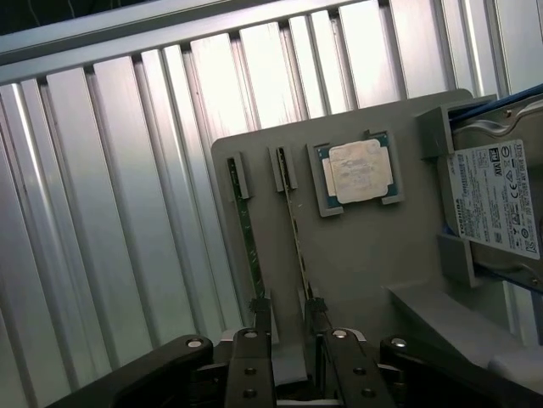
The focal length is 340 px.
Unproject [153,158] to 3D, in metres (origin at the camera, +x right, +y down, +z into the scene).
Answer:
(-0.095, -0.040, 0.270)

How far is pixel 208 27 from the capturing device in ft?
0.862

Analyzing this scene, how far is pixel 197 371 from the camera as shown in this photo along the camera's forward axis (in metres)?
0.097

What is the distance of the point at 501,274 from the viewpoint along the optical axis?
0.204 metres

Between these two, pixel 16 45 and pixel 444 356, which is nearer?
pixel 444 356

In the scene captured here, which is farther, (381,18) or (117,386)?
(381,18)

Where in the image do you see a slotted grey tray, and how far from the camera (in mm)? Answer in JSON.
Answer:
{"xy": [366, 272], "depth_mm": 265}

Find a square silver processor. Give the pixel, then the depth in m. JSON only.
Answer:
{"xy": [358, 170], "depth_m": 0.247}

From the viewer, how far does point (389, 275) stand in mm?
265

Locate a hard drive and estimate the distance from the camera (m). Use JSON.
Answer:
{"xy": [496, 199], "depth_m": 0.190}

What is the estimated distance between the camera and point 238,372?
0.281ft

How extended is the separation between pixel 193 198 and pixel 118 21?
15.1 cm

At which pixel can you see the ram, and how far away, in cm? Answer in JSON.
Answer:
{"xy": [294, 230], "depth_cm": 25.5}

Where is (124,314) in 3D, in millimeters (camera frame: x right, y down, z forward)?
(-123, 89, 278)

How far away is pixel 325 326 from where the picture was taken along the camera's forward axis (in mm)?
122

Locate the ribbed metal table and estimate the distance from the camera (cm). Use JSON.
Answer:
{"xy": [109, 212], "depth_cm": 27.3}

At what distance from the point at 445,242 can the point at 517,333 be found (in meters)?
0.111

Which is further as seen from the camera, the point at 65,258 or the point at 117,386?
the point at 65,258

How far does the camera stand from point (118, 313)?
0.279m

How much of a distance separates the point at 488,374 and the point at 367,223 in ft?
0.595

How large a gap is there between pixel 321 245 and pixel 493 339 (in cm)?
12.8

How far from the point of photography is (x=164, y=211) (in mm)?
272
